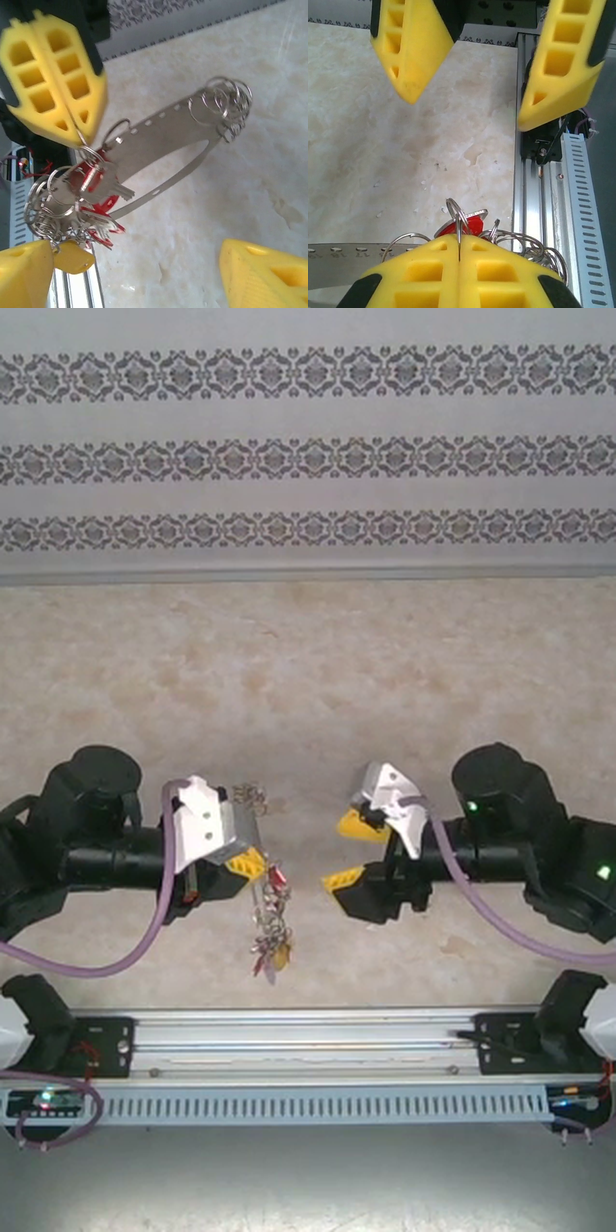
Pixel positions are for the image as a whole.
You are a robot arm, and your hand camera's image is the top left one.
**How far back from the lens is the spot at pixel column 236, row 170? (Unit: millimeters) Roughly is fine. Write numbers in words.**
Four hundred twelve millimetres.

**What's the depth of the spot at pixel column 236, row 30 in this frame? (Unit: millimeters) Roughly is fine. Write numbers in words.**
Six hundred fifty-eight millimetres.

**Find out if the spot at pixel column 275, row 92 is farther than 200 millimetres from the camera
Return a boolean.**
True

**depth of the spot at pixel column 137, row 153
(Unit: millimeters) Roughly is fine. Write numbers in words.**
One hundred fifty-six millimetres.

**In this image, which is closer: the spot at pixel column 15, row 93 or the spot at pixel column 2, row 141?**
The spot at pixel column 15, row 93.

